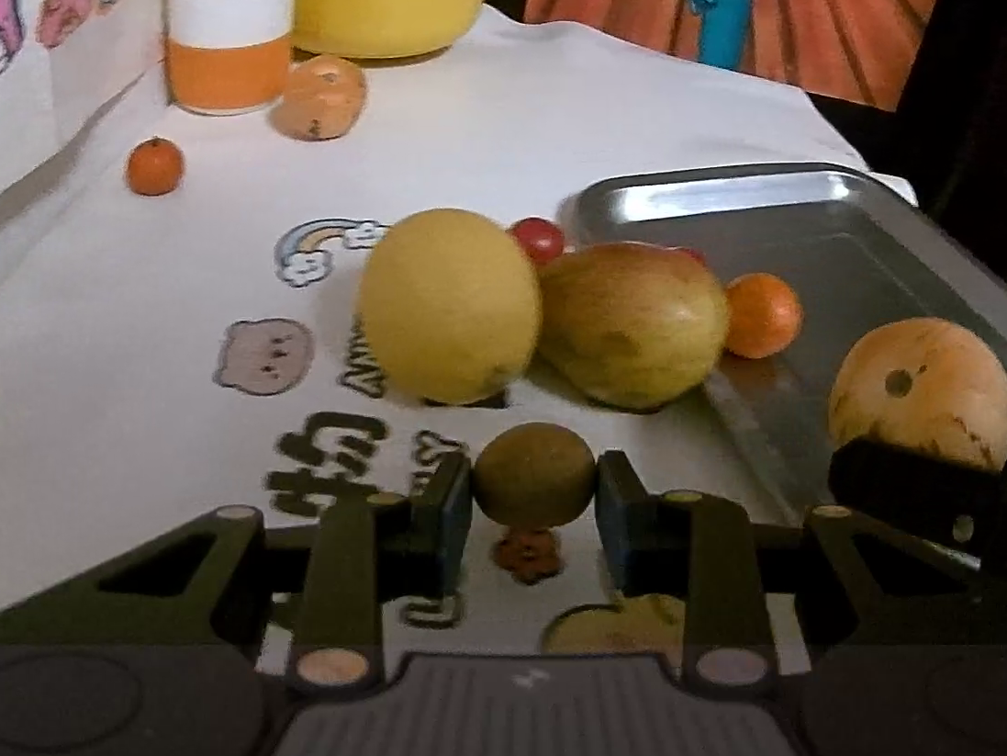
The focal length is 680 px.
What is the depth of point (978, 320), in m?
0.289
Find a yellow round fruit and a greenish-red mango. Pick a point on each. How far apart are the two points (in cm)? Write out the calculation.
Yellow round fruit: at (449, 305), depth: about 18.6 cm
Greenish-red mango: at (632, 325), depth: about 19.4 cm
Offset in the image plane: about 5.2 cm
Depth offset = 19.4 - 18.6 = 0.8 cm
Total distance = sqrt(offset in the image plane^2 + depth offset^2) = sqrt(5.2^2 + 0.8^2) = 5.3 cm
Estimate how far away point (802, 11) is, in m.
0.820
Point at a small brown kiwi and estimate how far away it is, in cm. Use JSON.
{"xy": [533, 477], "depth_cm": 14.4}
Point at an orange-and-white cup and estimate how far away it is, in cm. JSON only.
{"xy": [229, 31], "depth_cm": 32.8}
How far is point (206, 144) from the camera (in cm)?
32.9
